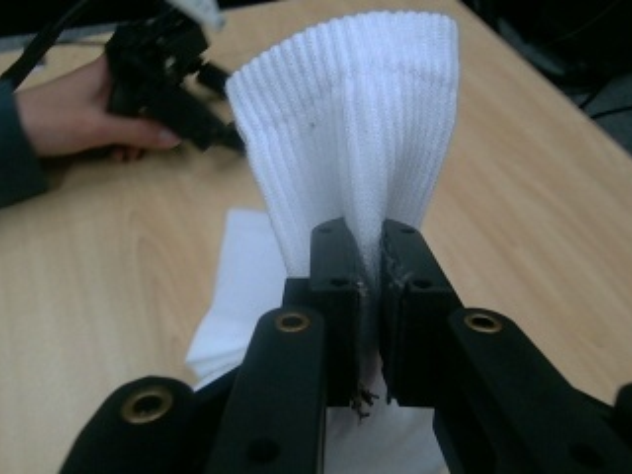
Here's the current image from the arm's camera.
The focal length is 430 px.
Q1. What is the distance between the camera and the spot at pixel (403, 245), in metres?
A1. 0.090 metres.

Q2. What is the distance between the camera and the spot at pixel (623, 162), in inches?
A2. 17.4 inches.

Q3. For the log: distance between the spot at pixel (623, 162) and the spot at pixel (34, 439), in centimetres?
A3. 56.2 centimetres.

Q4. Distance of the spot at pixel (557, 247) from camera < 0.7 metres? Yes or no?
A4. Yes.

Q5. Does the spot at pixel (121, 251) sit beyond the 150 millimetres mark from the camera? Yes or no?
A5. Yes.

